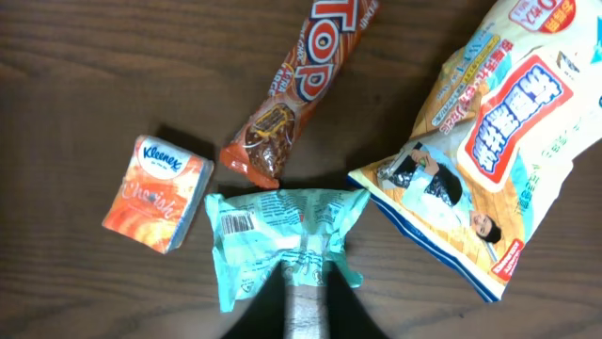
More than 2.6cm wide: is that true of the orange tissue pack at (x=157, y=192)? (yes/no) yes
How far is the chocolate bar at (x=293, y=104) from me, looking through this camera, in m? 0.219m
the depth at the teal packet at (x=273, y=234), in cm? 20.9cm
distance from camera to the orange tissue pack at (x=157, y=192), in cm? 21.3cm
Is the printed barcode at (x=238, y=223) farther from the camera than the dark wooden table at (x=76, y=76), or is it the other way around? the dark wooden table
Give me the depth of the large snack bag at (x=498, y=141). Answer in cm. 20.1cm
